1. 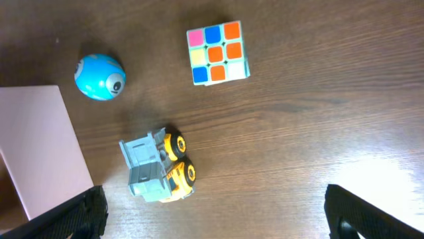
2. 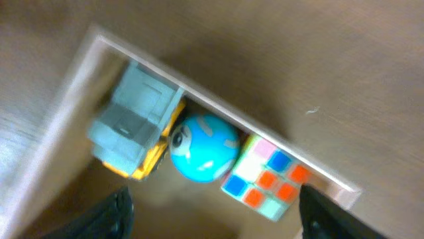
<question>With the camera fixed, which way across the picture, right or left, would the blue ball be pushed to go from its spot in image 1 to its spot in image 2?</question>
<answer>right</answer>
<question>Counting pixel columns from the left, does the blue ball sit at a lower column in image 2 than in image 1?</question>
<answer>no</answer>
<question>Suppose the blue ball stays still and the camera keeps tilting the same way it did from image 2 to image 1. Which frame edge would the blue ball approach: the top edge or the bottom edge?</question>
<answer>the top edge</answer>
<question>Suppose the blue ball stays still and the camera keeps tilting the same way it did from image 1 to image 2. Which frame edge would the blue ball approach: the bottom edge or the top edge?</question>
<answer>the bottom edge</answer>
